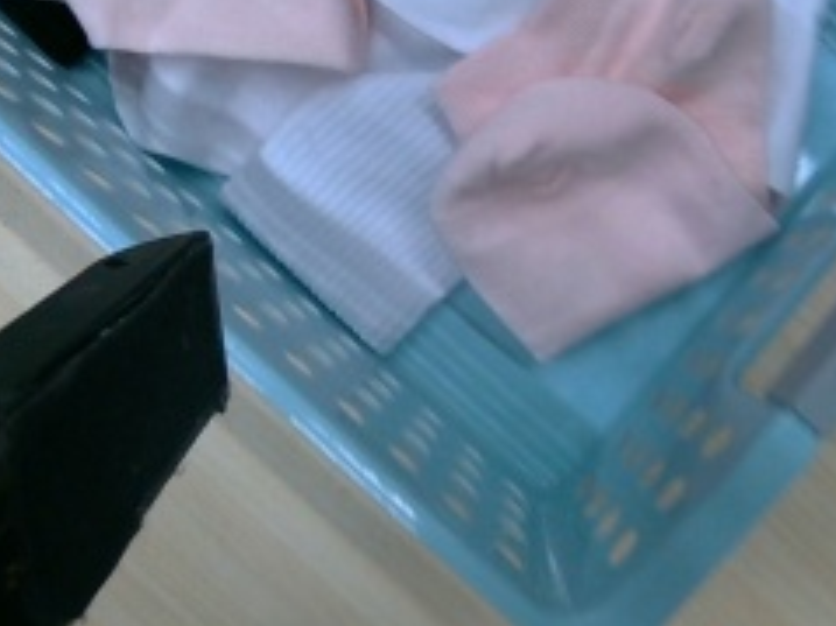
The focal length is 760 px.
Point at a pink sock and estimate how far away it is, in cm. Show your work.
Position in the image: (592, 204)
Opposite edges: (470, 279), (697, 127)
Apparent size = √((697 − 470)² + (279 − 127)²) = 273 px
Actual size ≈ 7.5 cm
Distance from the camera = focal length × actual size ÷ apparent size = 760 × 7.5 ÷ 273 = 20.9 cm
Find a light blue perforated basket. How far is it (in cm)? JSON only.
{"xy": [582, 473], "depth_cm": 21.7}
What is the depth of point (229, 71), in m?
0.219
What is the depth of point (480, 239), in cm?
21.0
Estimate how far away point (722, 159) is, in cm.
21.3
